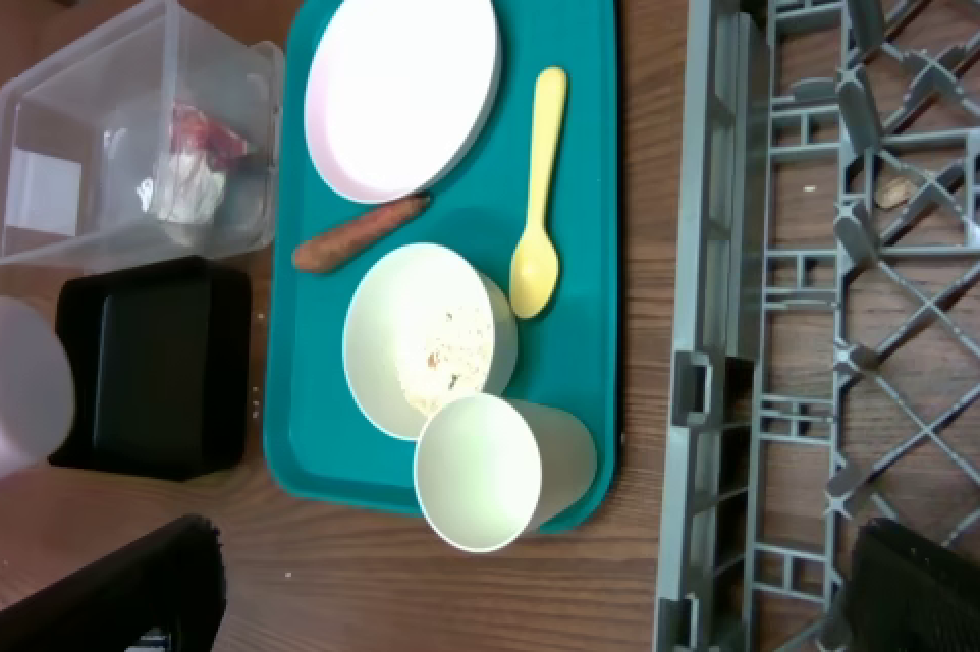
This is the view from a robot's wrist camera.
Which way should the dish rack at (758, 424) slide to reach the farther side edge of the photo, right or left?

Left.

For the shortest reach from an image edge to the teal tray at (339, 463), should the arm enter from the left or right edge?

Left.

